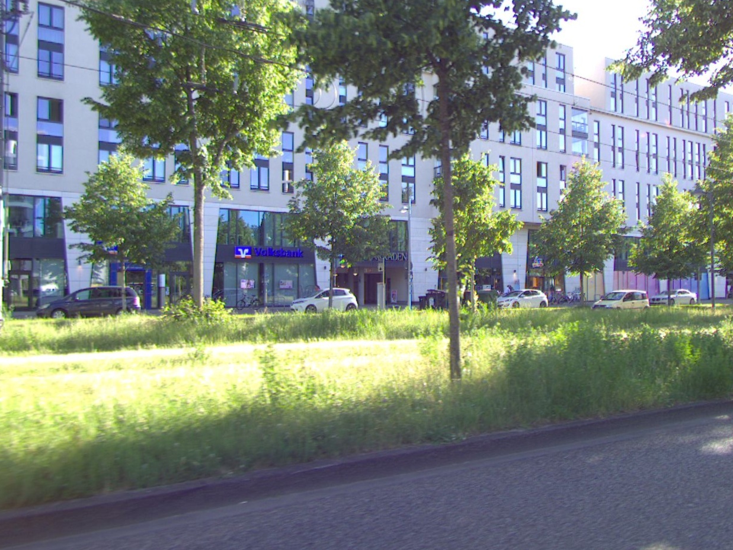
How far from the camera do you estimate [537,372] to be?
6.60 m

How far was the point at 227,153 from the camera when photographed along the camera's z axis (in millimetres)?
19061

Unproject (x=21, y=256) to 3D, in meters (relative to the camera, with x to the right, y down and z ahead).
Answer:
(-21.98, -1.16, 37.31)

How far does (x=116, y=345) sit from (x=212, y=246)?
2964 centimetres

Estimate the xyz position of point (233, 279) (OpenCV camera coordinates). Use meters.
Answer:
(-9.56, 0.30, 42.02)

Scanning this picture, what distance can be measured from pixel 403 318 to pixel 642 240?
3670 centimetres

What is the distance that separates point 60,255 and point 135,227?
15286 millimetres

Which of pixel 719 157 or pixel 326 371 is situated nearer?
pixel 326 371

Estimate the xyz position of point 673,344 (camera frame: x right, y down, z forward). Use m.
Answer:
(3.96, 0.86, 7.50)

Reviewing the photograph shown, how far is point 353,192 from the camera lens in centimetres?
3118

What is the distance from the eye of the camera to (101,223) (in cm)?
2472

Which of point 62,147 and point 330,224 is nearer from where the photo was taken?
point 330,224

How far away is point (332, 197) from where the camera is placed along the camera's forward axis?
3121cm

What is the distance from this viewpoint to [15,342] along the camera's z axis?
12.4 m

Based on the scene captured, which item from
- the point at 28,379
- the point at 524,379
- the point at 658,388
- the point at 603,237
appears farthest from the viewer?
the point at 603,237

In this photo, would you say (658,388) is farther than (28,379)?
No

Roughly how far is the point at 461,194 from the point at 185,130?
9.42 meters

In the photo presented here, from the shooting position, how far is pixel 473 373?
682 cm

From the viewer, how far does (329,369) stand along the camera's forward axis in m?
6.71

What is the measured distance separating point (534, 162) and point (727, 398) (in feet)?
175

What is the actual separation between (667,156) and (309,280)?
48014 mm

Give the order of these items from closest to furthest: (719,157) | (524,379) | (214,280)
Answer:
(524,379) → (719,157) → (214,280)

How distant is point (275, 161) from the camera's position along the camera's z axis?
43.9 metres
